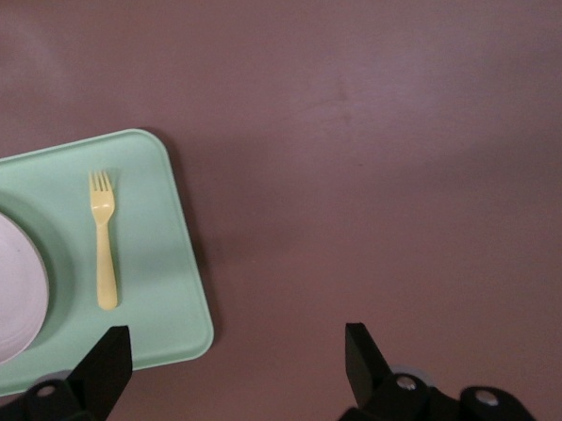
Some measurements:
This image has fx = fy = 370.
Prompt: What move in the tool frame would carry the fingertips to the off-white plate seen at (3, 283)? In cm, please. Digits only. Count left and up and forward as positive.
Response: (28, -7, 24)

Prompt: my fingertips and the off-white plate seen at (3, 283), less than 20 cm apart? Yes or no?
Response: no

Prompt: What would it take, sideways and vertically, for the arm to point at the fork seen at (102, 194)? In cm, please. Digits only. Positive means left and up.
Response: (16, 4)

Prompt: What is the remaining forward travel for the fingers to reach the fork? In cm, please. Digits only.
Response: 23

